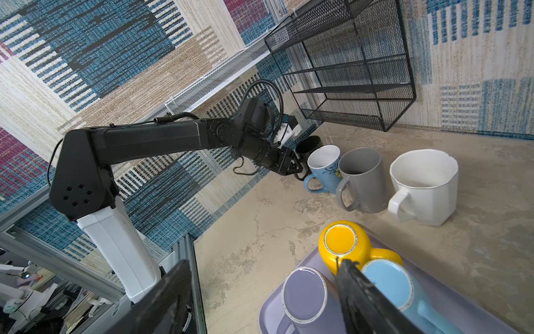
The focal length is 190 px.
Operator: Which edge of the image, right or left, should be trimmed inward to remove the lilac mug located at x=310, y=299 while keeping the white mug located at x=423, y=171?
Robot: left
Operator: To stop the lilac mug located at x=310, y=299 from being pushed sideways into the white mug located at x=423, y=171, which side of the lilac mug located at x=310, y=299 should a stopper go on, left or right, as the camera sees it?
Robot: right
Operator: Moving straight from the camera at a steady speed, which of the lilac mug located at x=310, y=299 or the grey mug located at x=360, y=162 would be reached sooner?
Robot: the lilac mug
